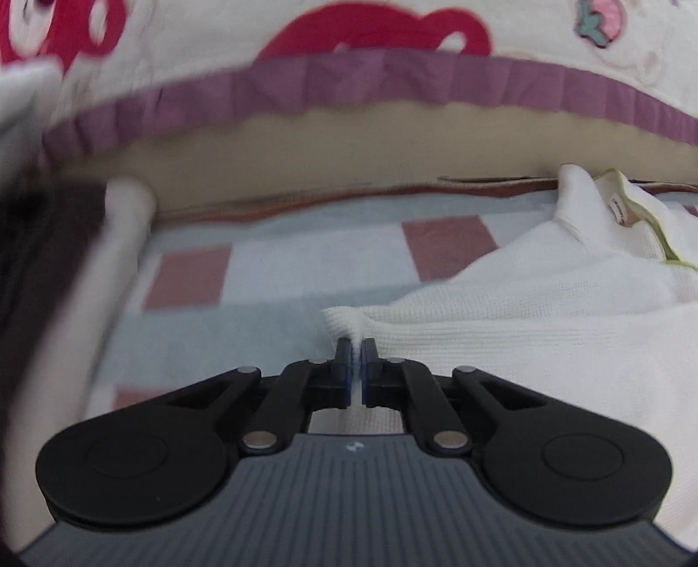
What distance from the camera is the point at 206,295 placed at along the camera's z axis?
219mm

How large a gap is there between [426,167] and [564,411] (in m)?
0.257

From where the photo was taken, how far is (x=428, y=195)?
28.7 cm

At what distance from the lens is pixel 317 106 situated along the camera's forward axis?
23.6cm

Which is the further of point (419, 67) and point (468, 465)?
point (419, 67)

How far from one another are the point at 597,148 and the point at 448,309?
0.926ft

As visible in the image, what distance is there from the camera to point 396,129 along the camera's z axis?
256 mm

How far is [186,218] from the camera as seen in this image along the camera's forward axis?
0.290 metres

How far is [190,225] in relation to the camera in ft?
0.928

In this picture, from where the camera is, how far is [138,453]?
1.90 inches

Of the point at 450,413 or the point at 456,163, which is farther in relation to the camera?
the point at 456,163

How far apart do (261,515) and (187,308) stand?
0.658 ft

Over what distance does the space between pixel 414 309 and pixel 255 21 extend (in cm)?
22.9

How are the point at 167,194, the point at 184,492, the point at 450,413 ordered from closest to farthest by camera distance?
the point at 184,492, the point at 450,413, the point at 167,194

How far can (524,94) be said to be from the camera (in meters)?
0.229

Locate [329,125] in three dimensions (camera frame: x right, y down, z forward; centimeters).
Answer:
(-1.9, -12.1, 25.0)

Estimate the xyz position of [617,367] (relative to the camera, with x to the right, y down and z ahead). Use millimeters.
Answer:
(157, 56, 139)

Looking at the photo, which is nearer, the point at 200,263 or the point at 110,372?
the point at 110,372

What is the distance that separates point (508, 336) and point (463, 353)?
28 mm

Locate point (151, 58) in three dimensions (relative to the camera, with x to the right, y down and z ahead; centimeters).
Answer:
(-16.2, -17.2, 18.0)

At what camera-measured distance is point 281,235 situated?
0.853 feet

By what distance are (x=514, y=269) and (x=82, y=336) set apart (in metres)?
0.293

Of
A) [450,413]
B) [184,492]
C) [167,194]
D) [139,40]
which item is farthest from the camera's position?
[167,194]
